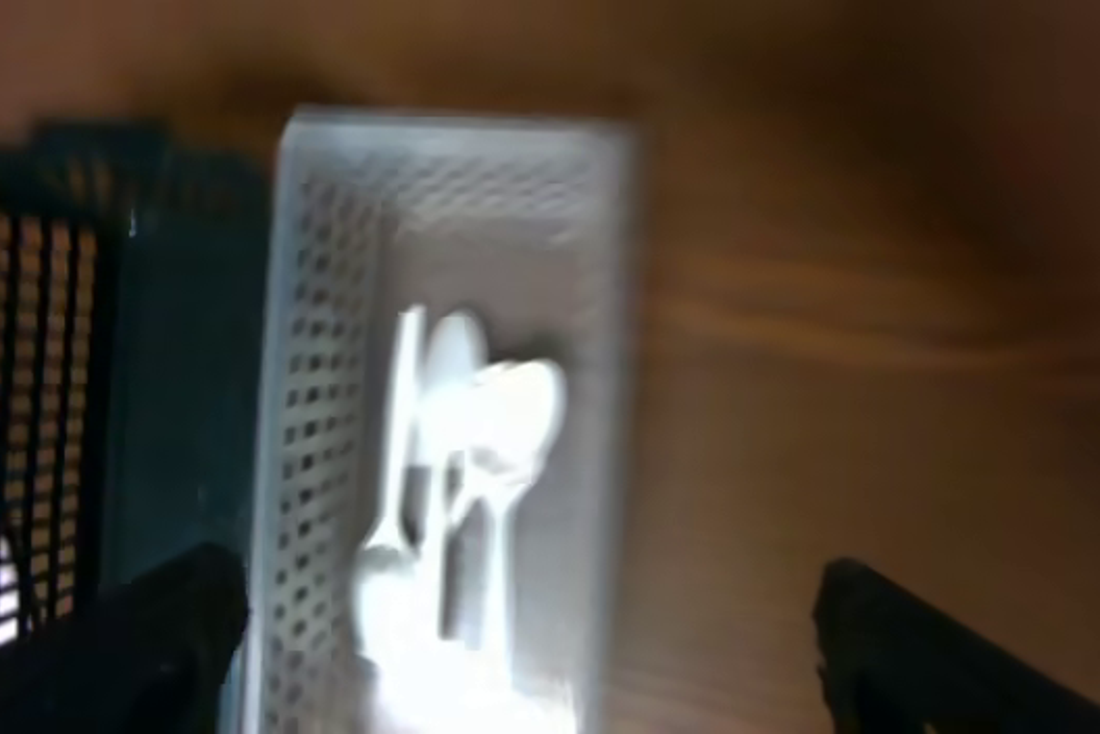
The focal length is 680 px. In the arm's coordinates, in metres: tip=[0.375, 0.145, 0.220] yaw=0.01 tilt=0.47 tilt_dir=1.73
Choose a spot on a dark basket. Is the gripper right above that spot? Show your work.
Dark basket: at (73, 359)
Spot straight below the gripper: (561, 450)
Gap right in the image ~ -0.222 m
Gap up in the image ~ 0.039 m
Image right, in the arm's axes = (cos(yaw), sin(yaw)) = (cos(0.01), sin(0.01)) = (1.000, 0.010)
Image up, in the arm's axes = (-sin(yaw), cos(yaw)) = (-0.010, 1.000)
Move = gap right * image right + gap up * image up = -0.222 * (1.000, 0.010) + 0.039 * (-0.010, 1.000) = (-0.222, 0.037) m
New position = tip + move = (0.375, 0.145) + (-0.222, 0.037) = (0.153, 0.182) m
Length of the move = sqrt((-0.222)**2 + 0.037**2) = 0.225 m
Lined up (within 0.02 m)? 0.225 >= 0.02, so no
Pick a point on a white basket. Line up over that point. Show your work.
White basket: at (448, 232)
Spot straight below the gripper: (561, 450)
Gap right in the image ~ -0.054 m
Gap up in the image ~ 0.102 m
Image right, in the arm's axes = (cos(yaw), sin(yaw)) = (cos(0.01), sin(0.01)) = (1.000, 0.010)
Image up, in the arm's axes = (-sin(yaw), cos(yaw)) = (-0.010, 1.000)
Move = gap right * image right + gap up * image up = -0.054 * (1.000, 0.010) + 0.102 * (-0.010, 1.000) = (-0.055, 0.101) m
New position = tip + move = (0.375, 0.145) + (-0.055, 0.101) = (0.320, 0.246) m
Length of the move = sqrt((-0.055)**2 + 0.101**2) = 0.115 m
Already lined up (within 0.02 m)? 0.115 >= 0.02, so no
